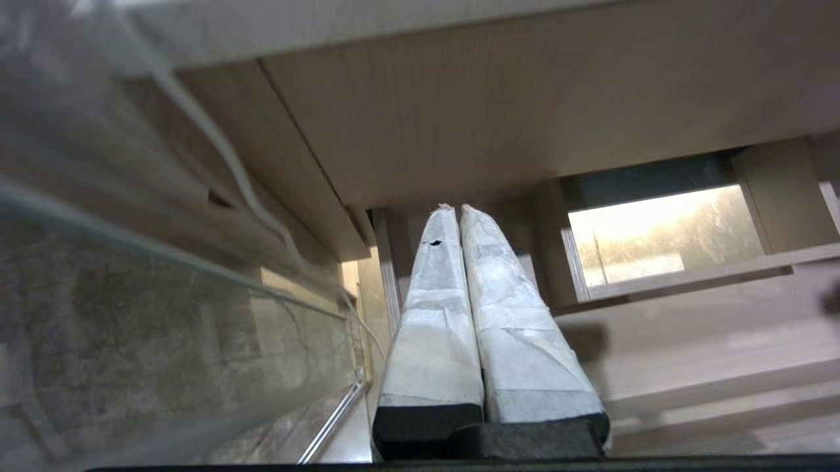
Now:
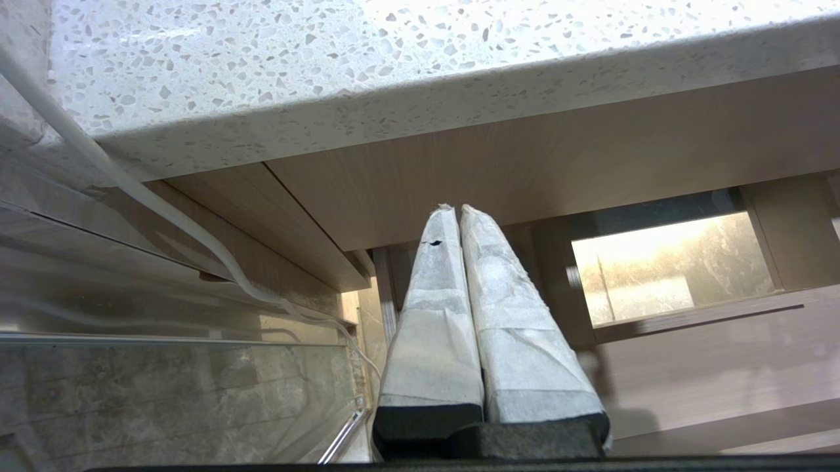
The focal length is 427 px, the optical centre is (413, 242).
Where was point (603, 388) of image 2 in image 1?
[601, 352]
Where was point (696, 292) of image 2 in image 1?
[690, 267]
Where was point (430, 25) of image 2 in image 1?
out of view
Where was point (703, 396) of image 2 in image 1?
[695, 359]
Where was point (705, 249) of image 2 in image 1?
[700, 227]
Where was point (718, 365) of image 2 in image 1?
[709, 330]
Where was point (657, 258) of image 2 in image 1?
[651, 230]
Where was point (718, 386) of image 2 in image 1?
[709, 350]
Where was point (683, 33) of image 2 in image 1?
out of view
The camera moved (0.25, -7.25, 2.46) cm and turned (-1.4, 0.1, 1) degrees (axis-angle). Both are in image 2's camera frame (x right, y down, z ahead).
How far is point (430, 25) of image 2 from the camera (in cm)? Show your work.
Match in image 1: out of view, so can't triangulate
Depth by eye ≈ 17.9 cm
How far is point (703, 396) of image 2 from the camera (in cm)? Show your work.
Match in image 1: (695, 359)
Lens distortion: small
Corrected for the turn = (695, 359) rotated by (1.4, -0.1, -1) degrees = (694, 343)
Shift in y = 343 - 396 = -53 px
Pixels from centre = 343 - 242 = 101 px
Depth = (focal length · move down - pixels from centre · move ahead) / shift = (427 · (-7.25) - 101 · 2.46) / (-53) = (-3095.75 - 248.46) / (-53) = -3344.21 / (-53) = 63.1 cm
